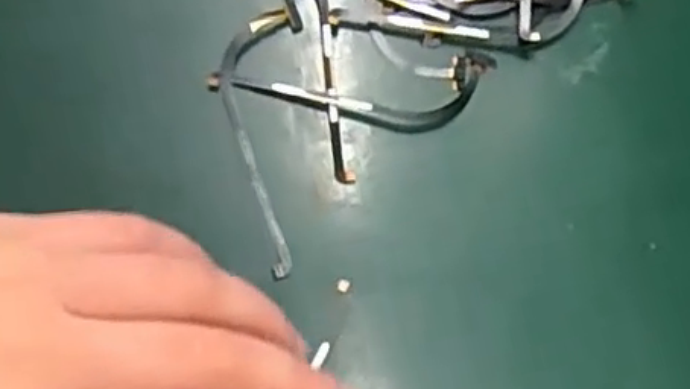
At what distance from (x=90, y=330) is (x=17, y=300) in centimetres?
1.7

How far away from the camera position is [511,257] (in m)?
0.284

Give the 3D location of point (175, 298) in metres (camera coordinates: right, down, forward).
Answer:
(-0.040, 0.025, 0.222)

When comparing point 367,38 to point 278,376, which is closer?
point 278,376

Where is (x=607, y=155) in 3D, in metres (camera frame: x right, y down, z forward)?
(0.083, -0.012, 0.291)

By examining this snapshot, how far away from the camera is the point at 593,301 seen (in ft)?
0.929

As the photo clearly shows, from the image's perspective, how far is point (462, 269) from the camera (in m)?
0.281

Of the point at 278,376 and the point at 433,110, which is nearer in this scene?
the point at 278,376

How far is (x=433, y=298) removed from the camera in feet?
0.919

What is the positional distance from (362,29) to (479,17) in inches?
1.49

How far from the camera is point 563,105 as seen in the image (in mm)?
292

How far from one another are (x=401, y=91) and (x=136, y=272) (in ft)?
0.351

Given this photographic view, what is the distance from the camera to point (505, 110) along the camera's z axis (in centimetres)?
29.0

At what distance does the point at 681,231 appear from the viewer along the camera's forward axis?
11.45 inches

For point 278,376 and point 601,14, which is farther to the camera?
point 601,14

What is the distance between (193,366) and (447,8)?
0.146 meters

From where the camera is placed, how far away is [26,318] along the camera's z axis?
206mm

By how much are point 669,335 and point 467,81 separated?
0.101 meters

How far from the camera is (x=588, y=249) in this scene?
28.5 centimetres

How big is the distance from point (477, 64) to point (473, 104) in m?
0.014

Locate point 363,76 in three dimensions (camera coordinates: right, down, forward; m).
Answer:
(0.006, -0.037, 0.292)
